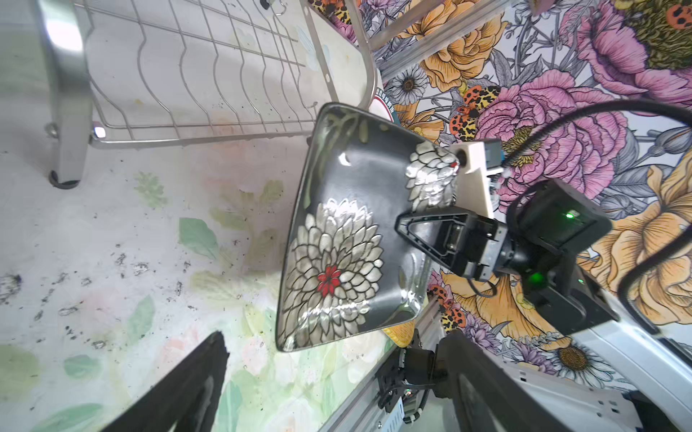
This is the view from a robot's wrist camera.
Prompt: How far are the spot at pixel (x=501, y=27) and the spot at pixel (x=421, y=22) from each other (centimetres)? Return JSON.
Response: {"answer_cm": 21.6}

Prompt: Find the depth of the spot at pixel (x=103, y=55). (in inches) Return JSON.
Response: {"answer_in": 8.8}

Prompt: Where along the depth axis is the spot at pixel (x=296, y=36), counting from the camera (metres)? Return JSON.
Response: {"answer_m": 0.466}

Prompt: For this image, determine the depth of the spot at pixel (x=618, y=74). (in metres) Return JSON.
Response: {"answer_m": 0.542}

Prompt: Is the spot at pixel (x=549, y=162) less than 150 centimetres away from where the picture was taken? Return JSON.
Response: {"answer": true}

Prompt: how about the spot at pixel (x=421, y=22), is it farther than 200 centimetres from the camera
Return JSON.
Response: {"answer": false}

